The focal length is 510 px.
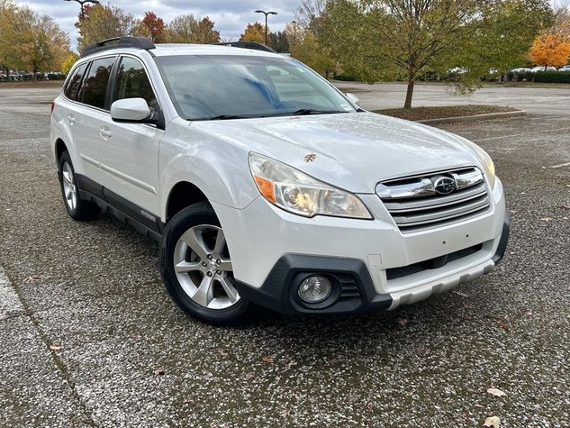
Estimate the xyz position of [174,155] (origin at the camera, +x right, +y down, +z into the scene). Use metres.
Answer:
(-0.70, -0.37, 3.22)

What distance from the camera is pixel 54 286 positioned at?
3.77 metres

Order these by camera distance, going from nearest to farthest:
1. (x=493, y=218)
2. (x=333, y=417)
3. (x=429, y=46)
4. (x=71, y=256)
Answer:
1. (x=333, y=417)
2. (x=493, y=218)
3. (x=71, y=256)
4. (x=429, y=46)

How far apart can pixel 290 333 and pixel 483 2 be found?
13035mm

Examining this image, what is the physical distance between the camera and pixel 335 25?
14.6 m

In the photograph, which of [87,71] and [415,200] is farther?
[87,71]

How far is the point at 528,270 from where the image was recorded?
13.0 ft

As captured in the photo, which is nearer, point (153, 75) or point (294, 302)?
point (294, 302)

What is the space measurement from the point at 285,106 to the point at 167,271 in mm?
1531

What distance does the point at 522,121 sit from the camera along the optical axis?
49.7 ft

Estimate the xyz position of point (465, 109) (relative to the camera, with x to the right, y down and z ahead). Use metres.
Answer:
(6.03, -3.49, 16.91)

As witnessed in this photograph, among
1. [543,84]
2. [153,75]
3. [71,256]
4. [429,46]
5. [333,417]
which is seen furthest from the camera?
[543,84]

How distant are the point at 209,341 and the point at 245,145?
1.17 meters

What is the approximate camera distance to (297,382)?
2.62 m

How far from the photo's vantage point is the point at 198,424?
2318 mm

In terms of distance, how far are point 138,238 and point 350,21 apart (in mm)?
11244

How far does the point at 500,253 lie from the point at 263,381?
5.36ft

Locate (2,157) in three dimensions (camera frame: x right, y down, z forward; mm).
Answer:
(-5433, -1090, 9723)

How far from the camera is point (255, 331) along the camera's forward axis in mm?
3100

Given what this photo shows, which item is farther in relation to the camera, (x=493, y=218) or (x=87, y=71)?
(x=87, y=71)

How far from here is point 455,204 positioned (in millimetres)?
2798

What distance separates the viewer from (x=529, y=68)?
50.5 m

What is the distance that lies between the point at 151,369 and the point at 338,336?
109cm
